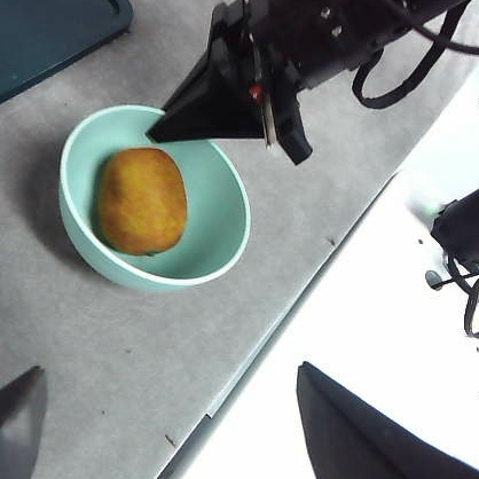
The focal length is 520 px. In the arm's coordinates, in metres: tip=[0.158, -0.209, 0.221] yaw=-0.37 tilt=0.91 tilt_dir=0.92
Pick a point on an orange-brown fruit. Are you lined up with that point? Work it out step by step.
Orange-brown fruit: pixel (141, 198)
Going straight down, the gripper lands at: (53, 472)
Error right in the image ≈ 0.029 m
Error up in the image ≈ 0.151 m
Image right, in the arm's axes = (cos(yaw), sin(yaw)) = (cos(-0.37), sin(-0.37)) = (0.932, -0.362)
Image up, in the arm's axes = (-sin(yaw), cos(yaw)) = (0.362, 0.932)
Move = error right × image right + error up × image up = 0.029 × (0.932, -0.362) + 0.151 × (0.362, 0.932) = (0.082, 0.130) m
New position = tip + move = (0.158, -0.209) + (0.082, 0.130) = (0.240, -0.079) m
Length of the move = √(0.082² + 0.130²) = 0.154 m
Lined up (within 0.02 m)? 0.154 ≥ 0.02, so no
